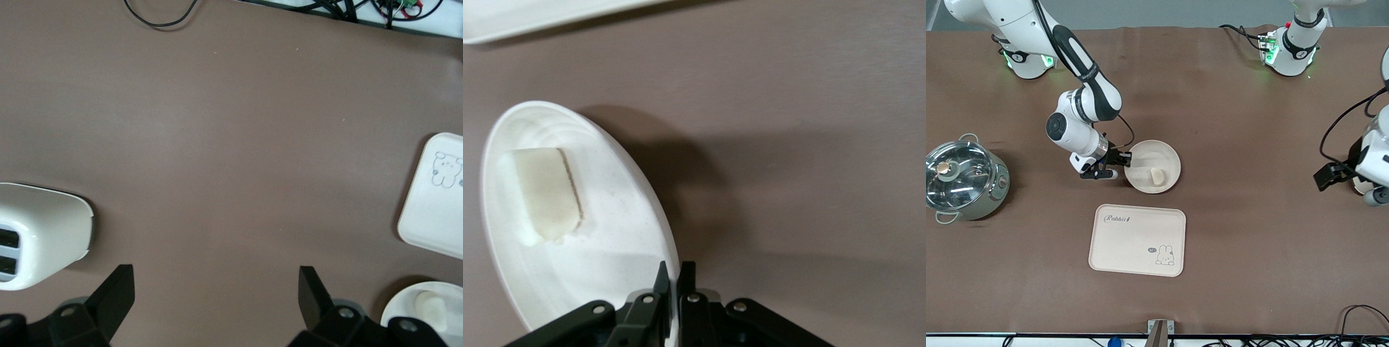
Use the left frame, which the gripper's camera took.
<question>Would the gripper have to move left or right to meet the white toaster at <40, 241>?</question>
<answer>The white toaster at <40, 241> lies to the gripper's left.</answer>
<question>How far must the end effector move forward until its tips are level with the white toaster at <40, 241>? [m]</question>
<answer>In the gripper's forward direction, the gap from the tips to the white toaster at <40, 241> measures 0.250 m.</answer>
